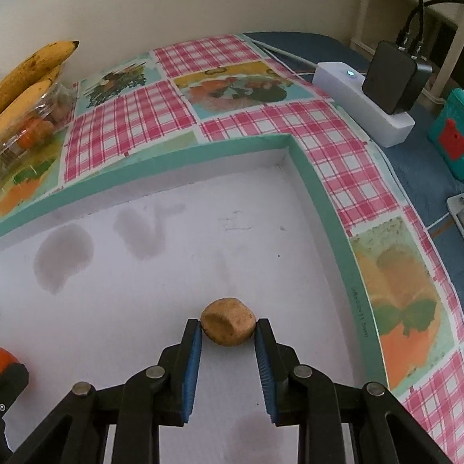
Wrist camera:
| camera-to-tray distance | 0.14 meters |
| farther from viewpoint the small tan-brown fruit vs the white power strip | the white power strip |
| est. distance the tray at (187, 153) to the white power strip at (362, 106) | 0.17 meters |
